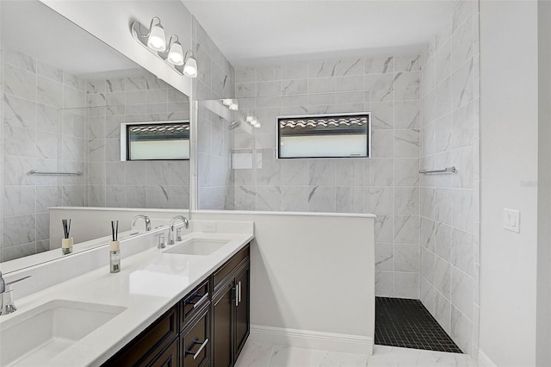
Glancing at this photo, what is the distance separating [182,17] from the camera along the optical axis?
7.59 ft

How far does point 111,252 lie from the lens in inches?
55.4

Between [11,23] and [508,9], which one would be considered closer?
[11,23]

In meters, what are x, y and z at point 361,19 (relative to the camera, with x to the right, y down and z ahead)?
(0.75, -1.43, 2.55)

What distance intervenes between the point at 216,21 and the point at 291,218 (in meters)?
1.84

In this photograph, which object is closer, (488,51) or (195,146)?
(488,51)

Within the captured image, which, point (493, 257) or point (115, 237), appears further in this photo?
point (493, 257)

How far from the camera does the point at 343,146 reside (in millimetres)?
2943

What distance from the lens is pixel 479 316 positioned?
1.97 m

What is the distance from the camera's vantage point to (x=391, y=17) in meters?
2.53

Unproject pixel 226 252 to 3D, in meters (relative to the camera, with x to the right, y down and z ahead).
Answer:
(-0.29, 0.42, 1.76)

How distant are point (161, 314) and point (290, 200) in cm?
211

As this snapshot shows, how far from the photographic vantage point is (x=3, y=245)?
106cm

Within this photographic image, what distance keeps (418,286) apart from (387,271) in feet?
1.12

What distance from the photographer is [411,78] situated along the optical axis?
3.17 meters

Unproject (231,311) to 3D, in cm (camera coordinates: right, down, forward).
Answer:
(-28, 81, 184)

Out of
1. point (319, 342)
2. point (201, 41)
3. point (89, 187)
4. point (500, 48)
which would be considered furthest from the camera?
point (201, 41)

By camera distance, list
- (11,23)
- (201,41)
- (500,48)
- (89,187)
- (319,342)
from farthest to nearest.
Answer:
(201,41) → (319,342) → (500,48) → (89,187) → (11,23)

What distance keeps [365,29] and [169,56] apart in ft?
5.89

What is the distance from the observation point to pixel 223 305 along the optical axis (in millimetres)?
1715

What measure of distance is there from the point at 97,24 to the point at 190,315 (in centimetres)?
154

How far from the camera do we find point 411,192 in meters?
3.16

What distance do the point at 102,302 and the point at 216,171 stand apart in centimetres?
177
